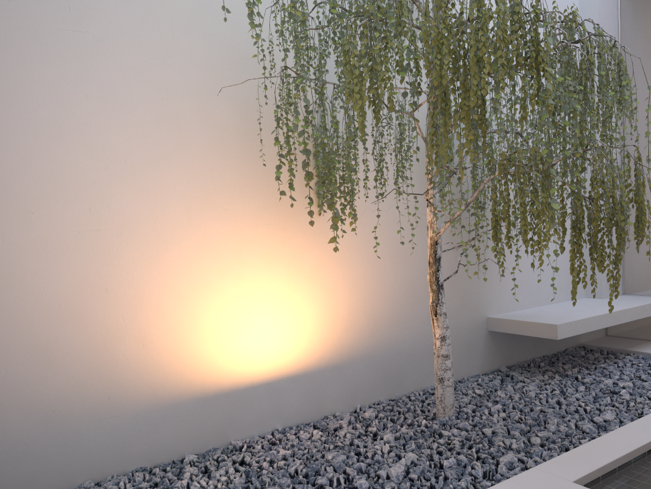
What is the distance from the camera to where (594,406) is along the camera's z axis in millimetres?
2938

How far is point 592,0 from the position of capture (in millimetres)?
4374

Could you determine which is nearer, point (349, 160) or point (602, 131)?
point (349, 160)

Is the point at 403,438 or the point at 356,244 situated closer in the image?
the point at 403,438

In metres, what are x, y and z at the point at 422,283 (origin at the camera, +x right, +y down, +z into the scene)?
(0.64, 0.25, 3.75)

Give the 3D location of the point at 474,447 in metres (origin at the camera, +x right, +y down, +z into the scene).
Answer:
(0.72, 0.98, 2.60)

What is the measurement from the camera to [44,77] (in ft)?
9.53

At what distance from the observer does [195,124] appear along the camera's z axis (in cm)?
316

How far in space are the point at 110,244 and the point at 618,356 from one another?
3477mm

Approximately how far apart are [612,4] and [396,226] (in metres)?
2.77

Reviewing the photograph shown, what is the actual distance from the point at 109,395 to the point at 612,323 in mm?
3063

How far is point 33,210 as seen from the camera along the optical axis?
9.41 feet

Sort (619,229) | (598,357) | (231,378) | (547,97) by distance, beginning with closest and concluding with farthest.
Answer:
1. (547,97)
2. (619,229)
3. (231,378)
4. (598,357)

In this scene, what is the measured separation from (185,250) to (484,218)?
6.62 ft

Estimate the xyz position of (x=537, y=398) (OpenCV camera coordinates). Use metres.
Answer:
(1.27, 0.93, 3.18)

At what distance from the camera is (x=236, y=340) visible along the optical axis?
10.6ft

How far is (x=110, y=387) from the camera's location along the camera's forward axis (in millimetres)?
2964

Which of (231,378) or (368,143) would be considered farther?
(368,143)

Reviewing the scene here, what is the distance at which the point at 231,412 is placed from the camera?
3197 millimetres

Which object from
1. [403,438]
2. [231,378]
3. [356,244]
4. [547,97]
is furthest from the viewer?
[356,244]

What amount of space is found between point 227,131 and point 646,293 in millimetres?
3462

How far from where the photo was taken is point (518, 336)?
415 centimetres

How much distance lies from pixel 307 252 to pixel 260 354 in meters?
0.62
